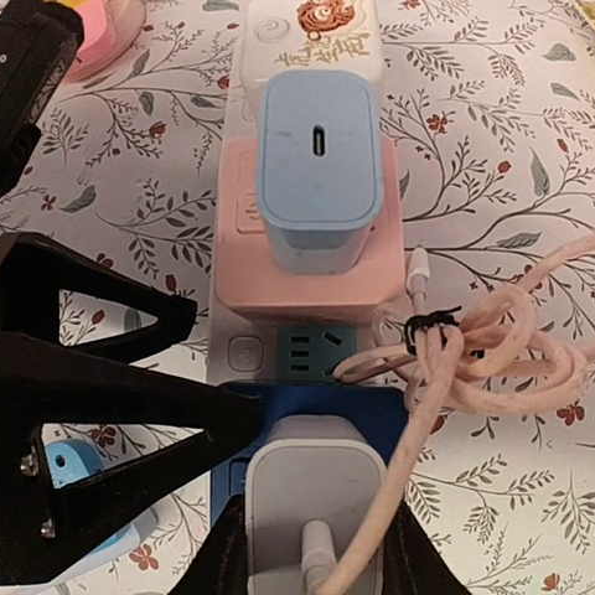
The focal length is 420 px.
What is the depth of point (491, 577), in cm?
18.1
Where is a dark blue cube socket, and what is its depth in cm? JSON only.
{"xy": [294, 399], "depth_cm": 12.0}
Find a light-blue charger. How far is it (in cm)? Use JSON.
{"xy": [320, 167], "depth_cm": 8.9}
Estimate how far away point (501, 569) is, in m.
0.181
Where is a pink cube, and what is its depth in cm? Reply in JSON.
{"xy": [309, 290], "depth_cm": 12.6}
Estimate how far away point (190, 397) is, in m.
0.098
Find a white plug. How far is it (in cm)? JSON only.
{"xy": [315, 490], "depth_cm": 8.0}
